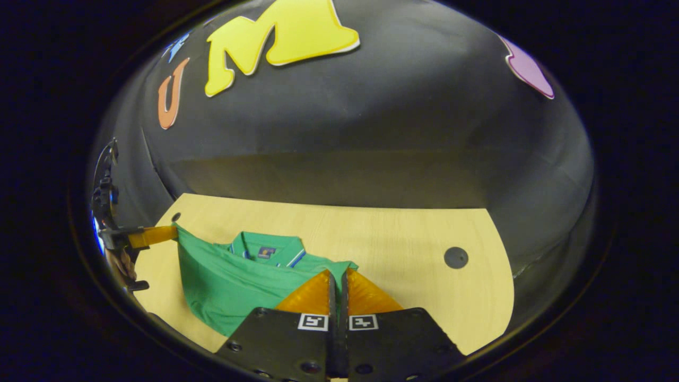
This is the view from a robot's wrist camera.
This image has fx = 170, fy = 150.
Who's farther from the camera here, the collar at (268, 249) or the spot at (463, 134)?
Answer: collar at (268, 249)
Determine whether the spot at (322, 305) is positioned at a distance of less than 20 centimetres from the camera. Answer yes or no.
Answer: yes
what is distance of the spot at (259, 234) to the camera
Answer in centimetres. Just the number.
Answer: 33.7
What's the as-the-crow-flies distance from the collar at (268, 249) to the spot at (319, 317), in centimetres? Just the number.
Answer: 28.1
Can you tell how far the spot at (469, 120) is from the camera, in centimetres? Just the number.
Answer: 16.6
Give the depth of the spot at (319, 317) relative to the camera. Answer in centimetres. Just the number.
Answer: 6.3
